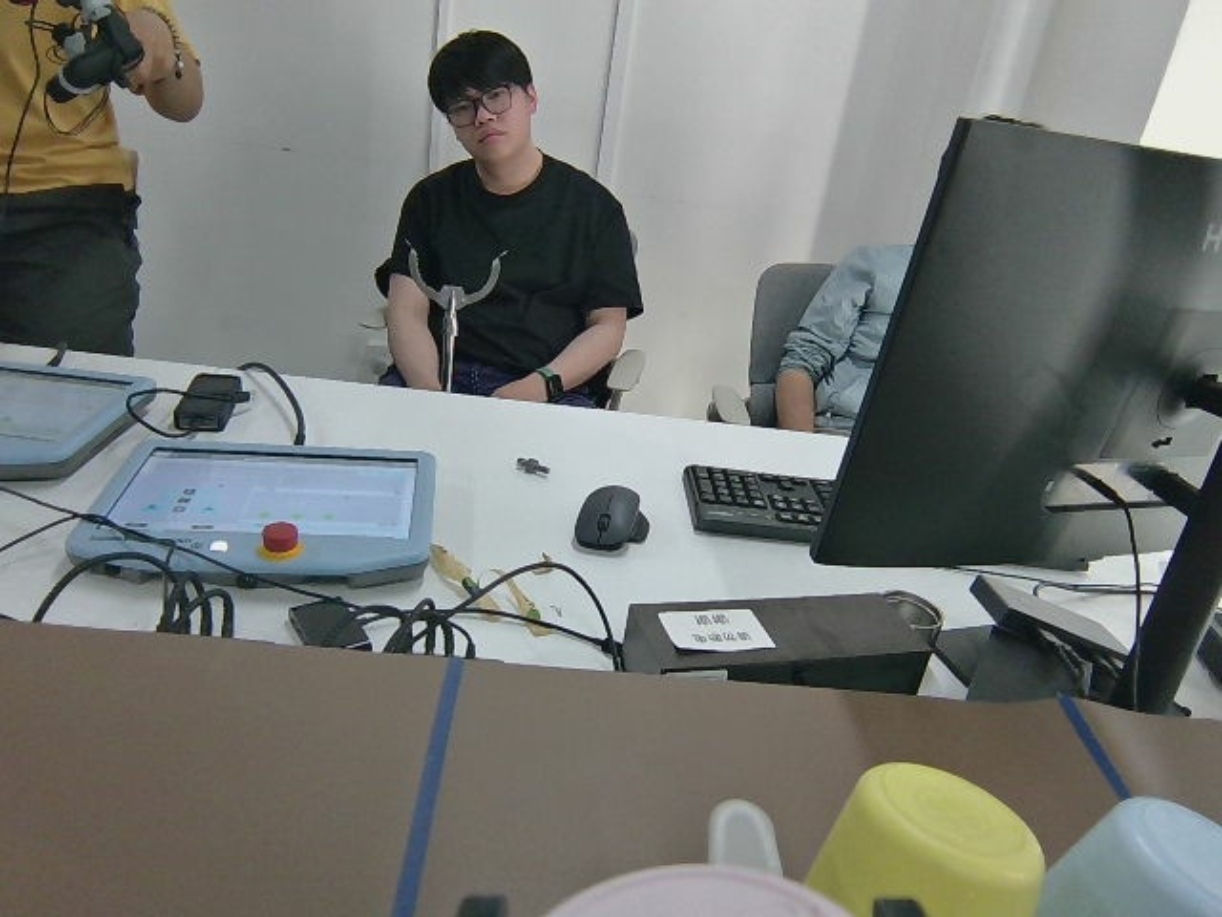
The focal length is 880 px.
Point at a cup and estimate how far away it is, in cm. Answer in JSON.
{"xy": [923, 835], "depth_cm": 25.4}
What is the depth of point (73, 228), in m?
1.382
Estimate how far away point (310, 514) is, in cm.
81.7
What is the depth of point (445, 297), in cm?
172.3
